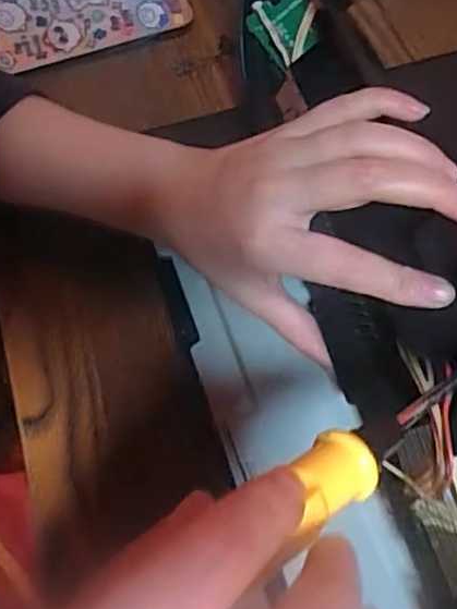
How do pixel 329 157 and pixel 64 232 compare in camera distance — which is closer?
pixel 329 157

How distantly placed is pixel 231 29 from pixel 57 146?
0.562 ft

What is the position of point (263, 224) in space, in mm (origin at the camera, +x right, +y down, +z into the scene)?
(13, -33, 271)

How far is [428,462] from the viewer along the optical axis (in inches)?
10.87

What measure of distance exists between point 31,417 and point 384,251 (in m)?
0.19

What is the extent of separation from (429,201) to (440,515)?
11.7 centimetres

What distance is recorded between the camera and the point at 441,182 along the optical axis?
257mm

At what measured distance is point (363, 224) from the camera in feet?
0.87

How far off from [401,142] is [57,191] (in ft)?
0.59

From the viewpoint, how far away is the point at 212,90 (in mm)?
436

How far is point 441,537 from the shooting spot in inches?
10.58

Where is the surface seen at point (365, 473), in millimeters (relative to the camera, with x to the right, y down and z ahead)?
(38, 46, 200)

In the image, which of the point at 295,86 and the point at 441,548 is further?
the point at 295,86

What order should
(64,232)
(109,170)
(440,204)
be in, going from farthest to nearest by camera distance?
(64,232) → (109,170) → (440,204)

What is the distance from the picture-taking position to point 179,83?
432mm

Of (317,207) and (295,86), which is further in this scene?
(295,86)

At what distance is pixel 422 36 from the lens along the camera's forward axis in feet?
1.49

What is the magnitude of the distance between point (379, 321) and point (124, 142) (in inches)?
5.91

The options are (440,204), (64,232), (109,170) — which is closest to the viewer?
(440,204)

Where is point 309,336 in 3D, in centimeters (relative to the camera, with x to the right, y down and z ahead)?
(3.5, 1.3, 30.7)

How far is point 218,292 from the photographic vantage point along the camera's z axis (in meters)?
0.35

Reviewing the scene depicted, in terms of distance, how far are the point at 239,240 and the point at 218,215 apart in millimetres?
15

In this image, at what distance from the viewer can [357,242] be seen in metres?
0.27
